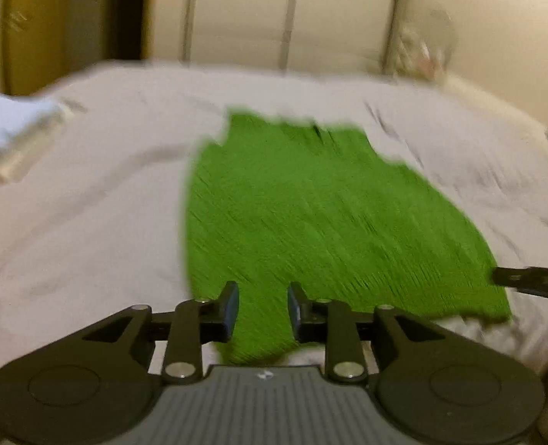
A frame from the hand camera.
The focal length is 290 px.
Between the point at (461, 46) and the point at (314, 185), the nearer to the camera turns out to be the point at (314, 185).
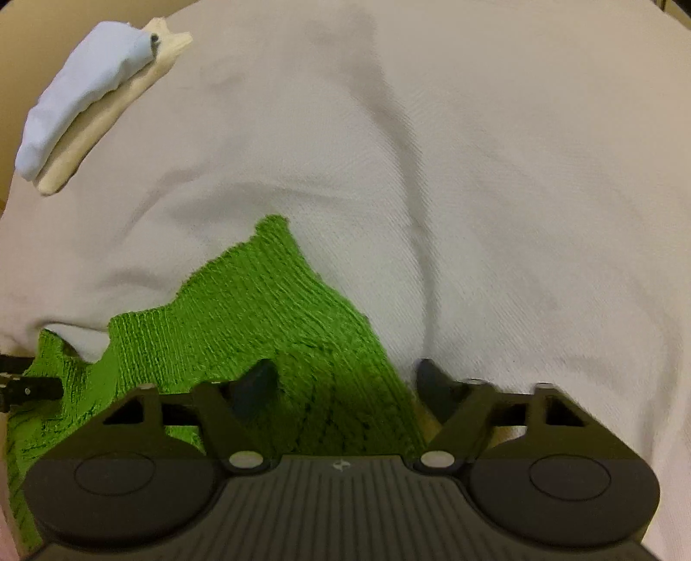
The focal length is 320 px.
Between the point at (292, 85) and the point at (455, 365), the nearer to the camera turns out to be the point at (455, 365).
